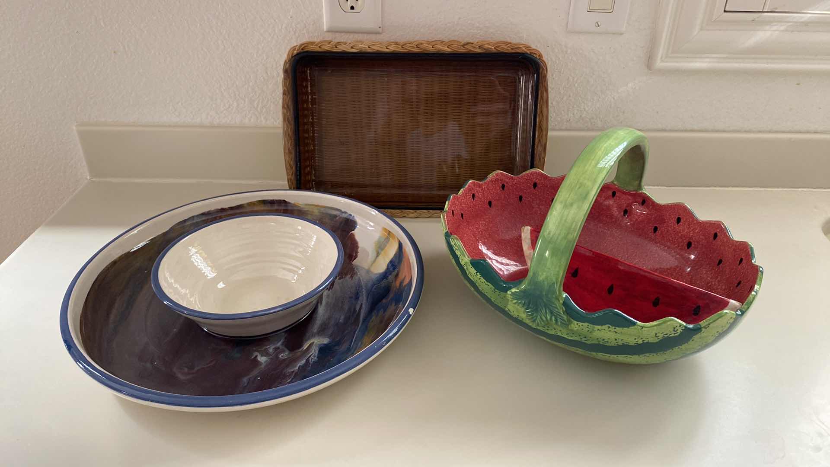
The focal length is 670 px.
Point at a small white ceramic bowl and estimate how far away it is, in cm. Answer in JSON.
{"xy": [247, 273], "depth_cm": 68.2}
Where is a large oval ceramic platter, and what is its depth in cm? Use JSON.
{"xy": [240, 366], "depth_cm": 58.0}
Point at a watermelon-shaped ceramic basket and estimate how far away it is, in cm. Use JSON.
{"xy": [601, 257], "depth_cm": 65.2}
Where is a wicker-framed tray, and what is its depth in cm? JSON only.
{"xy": [412, 118], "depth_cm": 77.6}
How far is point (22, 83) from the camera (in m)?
0.799
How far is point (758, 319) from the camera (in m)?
0.642
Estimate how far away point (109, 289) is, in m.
0.639
